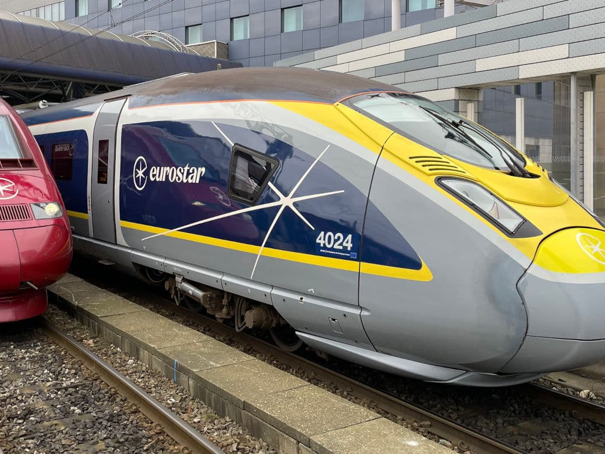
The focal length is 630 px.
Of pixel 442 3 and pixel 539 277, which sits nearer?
pixel 539 277

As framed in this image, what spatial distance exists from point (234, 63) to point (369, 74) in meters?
18.7

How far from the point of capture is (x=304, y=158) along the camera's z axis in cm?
537

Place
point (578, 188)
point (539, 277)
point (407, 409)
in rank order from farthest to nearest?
point (578, 188), point (407, 409), point (539, 277)

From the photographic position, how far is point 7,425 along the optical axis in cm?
485

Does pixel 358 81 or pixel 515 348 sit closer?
pixel 515 348

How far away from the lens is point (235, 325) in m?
6.66

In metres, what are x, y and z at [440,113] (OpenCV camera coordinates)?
(1.24, -1.03, 5.87)

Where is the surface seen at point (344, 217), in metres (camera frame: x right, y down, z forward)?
(0.32, -0.08, 5.00)

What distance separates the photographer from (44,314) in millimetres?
8017

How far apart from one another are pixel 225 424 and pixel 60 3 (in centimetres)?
4631

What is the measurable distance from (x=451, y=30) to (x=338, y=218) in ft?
30.5

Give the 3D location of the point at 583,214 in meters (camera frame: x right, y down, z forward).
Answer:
(2.10, -0.09, 4.95)

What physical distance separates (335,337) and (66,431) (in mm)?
2263

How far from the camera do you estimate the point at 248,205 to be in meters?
5.83

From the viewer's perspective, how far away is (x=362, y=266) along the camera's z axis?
16.0 feet

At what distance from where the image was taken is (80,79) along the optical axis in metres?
21.4

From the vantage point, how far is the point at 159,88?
7.44 metres

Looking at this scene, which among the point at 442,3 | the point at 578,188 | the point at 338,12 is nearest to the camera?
the point at 578,188

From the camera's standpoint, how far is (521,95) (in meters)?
13.0

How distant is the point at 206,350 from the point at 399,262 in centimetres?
238

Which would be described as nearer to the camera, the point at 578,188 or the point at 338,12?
the point at 578,188

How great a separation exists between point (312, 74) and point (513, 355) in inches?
126
